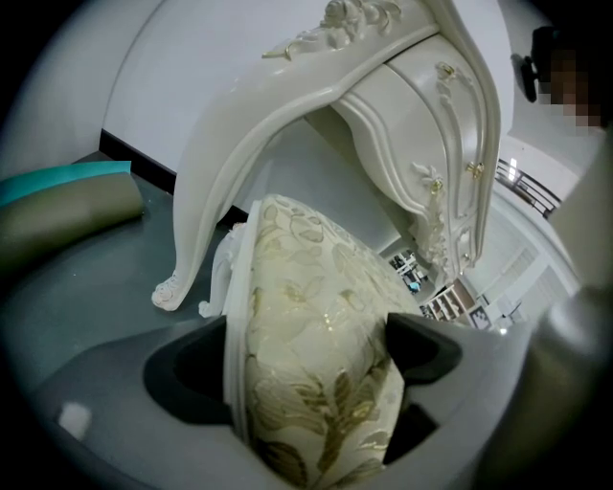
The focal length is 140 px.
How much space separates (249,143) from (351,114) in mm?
103

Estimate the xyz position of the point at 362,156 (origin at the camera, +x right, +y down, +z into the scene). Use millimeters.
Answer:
(64, -110, 155)

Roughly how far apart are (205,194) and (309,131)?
0.447 metres

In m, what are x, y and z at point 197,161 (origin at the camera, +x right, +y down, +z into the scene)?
(-0.101, -0.076, 0.099)

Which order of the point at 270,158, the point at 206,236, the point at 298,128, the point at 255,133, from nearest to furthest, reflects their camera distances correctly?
the point at 255,133 < the point at 206,236 < the point at 298,128 < the point at 270,158

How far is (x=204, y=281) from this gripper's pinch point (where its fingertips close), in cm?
42.6

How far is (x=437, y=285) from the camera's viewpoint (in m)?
0.457

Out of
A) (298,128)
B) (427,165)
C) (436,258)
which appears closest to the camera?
(427,165)

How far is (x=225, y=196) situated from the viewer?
0.135 m

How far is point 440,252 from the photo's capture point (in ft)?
1.014

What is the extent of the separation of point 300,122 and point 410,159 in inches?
16.54

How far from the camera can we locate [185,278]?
229mm

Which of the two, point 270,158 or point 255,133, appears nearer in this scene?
point 255,133

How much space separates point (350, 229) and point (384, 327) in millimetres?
687

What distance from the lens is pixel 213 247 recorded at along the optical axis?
47.2 centimetres

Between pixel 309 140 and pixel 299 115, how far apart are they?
1.347 feet

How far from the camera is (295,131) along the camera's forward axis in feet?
1.324

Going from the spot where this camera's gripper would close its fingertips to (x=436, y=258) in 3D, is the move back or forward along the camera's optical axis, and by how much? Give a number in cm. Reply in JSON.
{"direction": "forward", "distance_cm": 22.4}

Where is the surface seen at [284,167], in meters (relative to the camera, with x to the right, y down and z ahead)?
(-0.095, -0.292, 0.491)

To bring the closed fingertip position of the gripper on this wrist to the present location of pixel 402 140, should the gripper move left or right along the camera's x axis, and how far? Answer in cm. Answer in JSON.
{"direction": "right", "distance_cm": 8.8}

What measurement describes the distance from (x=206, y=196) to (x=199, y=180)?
1.8cm

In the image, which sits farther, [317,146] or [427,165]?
[317,146]

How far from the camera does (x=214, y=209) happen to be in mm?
136

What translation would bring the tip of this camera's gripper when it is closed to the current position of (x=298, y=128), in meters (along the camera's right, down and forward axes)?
(-0.048, -0.439, 0.286)

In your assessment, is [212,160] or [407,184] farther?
[407,184]

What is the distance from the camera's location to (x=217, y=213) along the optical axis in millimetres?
149

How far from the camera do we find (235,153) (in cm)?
10.3
